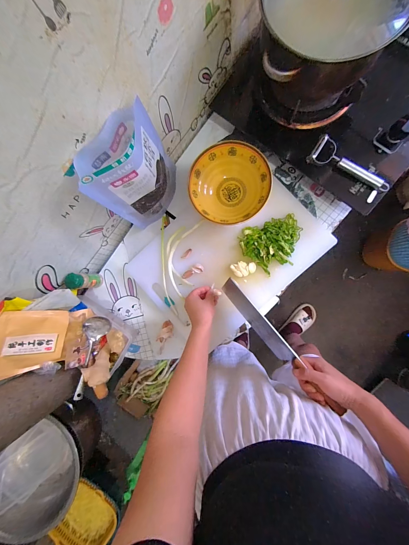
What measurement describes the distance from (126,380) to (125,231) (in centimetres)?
85.4

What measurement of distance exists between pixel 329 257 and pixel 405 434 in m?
1.058

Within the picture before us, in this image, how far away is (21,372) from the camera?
1.557ft

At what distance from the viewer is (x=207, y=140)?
0.602m

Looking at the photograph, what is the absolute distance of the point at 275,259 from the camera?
22.03 inches

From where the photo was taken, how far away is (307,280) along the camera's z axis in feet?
4.176

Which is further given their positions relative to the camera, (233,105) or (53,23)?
(233,105)

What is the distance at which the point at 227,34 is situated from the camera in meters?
0.473

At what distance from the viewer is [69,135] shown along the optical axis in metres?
0.328

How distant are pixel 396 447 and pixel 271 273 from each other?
36.7 cm

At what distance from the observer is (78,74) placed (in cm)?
28.6

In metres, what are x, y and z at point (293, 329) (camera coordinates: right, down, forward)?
(0.461, 0.294, 1.153)

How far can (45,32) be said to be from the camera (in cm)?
23.8

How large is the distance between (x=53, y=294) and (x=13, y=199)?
214mm

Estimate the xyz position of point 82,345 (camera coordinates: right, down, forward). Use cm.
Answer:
(-29.1, 17.3, 53.2)

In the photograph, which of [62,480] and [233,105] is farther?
[62,480]

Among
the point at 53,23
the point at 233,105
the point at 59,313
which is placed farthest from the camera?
the point at 233,105

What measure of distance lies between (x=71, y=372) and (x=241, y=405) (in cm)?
40.9

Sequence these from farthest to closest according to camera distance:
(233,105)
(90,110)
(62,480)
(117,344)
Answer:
1. (62,480)
2. (233,105)
3. (117,344)
4. (90,110)

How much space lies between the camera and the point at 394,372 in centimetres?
115.3

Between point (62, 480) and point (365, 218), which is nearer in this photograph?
point (62, 480)

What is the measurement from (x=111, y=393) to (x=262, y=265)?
38.04 inches

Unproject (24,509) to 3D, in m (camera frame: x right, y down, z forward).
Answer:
(-0.542, 0.715, 0.674)
